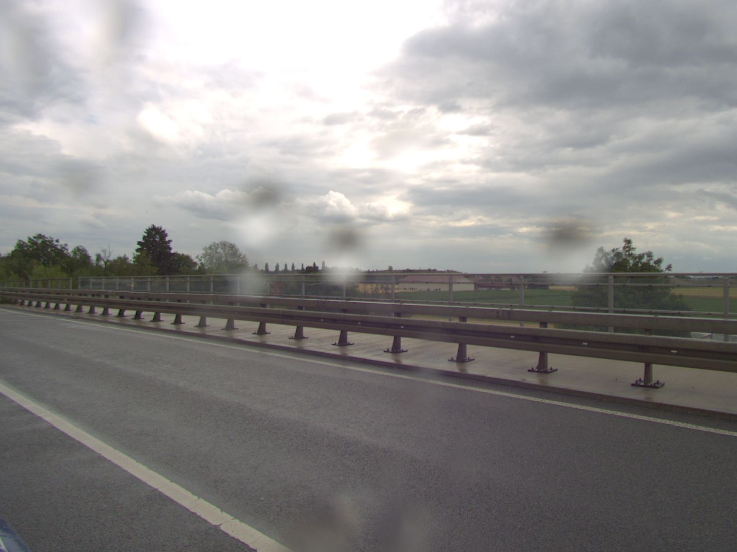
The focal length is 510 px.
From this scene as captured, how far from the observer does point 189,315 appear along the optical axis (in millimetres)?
13068

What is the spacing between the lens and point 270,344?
383 inches

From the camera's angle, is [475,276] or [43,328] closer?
[475,276]

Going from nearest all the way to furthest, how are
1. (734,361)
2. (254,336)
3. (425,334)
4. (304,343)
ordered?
(734,361) → (425,334) → (304,343) → (254,336)

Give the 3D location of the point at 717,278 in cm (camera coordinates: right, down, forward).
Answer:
(572, 3, 811)

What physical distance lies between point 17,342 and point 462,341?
10338 mm

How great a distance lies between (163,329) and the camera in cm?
1356

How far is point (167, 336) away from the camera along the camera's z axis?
39.9 feet

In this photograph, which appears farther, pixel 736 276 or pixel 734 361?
pixel 736 276

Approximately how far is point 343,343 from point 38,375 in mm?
4764

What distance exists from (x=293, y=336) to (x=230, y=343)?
1314 millimetres

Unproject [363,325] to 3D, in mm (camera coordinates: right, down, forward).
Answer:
(-77, 839, 8847)

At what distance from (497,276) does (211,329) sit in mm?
7088

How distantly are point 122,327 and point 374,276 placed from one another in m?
7.42

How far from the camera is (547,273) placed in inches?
396

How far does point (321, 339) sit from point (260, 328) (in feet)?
5.13

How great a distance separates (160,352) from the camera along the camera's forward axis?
391 inches

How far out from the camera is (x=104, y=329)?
14301mm

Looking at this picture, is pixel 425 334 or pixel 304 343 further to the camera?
pixel 304 343

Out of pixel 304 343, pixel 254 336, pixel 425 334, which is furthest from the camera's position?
pixel 254 336

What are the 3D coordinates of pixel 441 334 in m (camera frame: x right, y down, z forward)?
(1.12, 0.86, 7.63)

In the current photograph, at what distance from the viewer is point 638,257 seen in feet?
117

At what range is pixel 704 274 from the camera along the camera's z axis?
8231 millimetres
